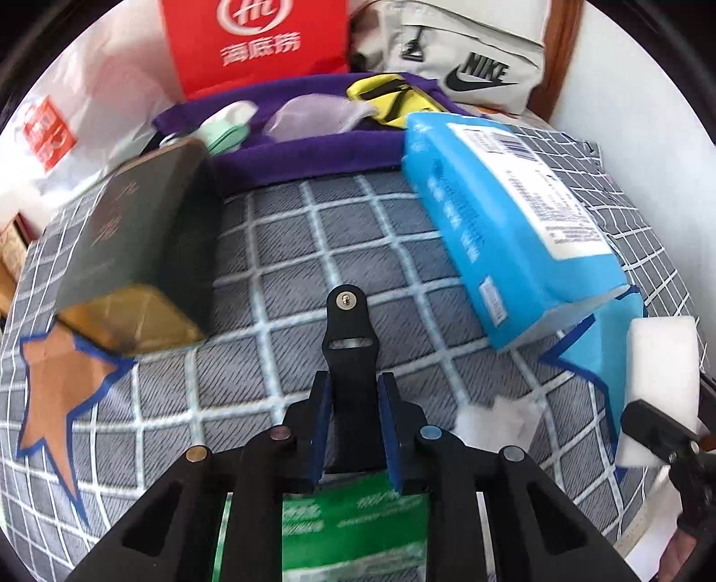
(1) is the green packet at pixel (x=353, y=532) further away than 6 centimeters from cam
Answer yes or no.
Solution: Yes.
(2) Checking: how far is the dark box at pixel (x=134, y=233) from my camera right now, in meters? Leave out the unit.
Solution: 0.088
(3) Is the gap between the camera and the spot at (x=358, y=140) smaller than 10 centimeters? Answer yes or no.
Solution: No.
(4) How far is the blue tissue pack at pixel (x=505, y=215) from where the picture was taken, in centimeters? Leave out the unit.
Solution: 10.3
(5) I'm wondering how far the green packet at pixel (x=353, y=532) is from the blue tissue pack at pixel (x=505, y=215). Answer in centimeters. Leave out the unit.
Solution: 15.2
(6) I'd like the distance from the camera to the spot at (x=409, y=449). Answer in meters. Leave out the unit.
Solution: 0.074
